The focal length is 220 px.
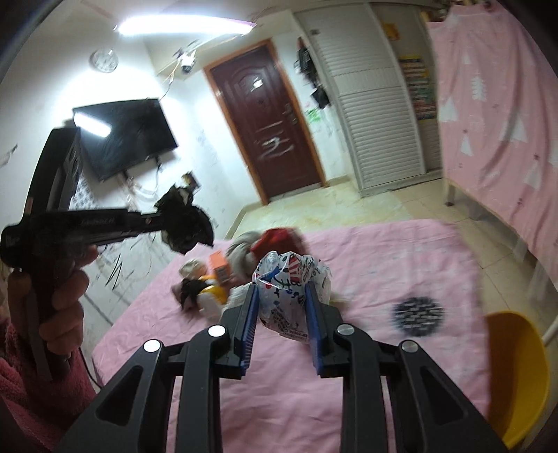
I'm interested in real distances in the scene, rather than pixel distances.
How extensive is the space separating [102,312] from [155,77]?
2.149 m

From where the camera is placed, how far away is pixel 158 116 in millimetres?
1407

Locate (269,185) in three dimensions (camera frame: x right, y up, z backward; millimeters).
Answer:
(-137, 701, -2762)

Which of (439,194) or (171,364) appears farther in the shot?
(439,194)

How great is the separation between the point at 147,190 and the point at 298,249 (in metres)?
1.472

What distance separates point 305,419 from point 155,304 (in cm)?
34.9

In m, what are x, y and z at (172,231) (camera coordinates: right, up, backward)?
(-0.109, 0.007, -0.198)

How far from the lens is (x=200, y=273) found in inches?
14.37

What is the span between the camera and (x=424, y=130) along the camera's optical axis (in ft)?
5.257

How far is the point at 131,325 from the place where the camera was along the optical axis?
31.9 centimetres

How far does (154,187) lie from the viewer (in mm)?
1393

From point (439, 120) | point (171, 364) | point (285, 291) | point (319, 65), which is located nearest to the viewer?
point (171, 364)

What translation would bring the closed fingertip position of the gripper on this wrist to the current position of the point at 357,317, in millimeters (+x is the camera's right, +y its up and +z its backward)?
(79, -44, -70)

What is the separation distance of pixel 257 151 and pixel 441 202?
2.152 metres

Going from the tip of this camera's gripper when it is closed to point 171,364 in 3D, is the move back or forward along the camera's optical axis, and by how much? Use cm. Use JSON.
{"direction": "back", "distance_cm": 6.5}

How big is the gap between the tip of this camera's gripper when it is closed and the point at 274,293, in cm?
1.6

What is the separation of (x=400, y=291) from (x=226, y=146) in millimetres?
2712

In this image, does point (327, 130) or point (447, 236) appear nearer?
point (447, 236)

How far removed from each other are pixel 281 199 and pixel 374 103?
169.4cm

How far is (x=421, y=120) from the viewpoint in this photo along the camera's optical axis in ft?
5.100

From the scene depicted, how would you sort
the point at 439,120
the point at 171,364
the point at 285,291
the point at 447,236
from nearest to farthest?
the point at 171,364 → the point at 285,291 → the point at 447,236 → the point at 439,120

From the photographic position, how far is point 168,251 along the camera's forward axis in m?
1.411

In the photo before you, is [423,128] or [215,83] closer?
[423,128]

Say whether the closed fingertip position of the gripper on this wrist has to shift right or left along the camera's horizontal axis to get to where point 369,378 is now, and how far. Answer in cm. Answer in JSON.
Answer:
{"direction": "right", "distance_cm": 2.7}

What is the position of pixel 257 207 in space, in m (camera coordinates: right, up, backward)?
(-0.310, 0.424, -2.909)

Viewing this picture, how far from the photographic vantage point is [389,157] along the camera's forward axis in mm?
1798

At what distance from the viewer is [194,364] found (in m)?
0.059
